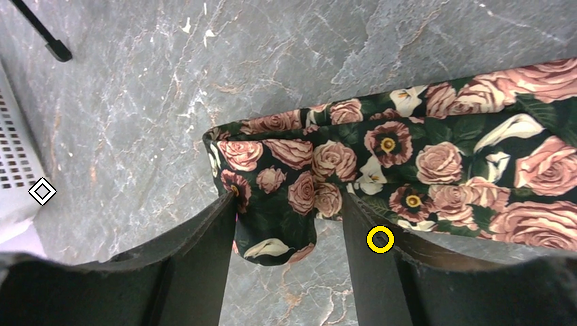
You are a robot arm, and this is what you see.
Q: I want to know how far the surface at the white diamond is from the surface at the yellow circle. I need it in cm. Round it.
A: Approximately 49 cm.
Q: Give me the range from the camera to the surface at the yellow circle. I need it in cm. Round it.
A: Approximately 9 cm.
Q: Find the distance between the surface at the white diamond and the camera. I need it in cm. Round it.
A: Approximately 41 cm.
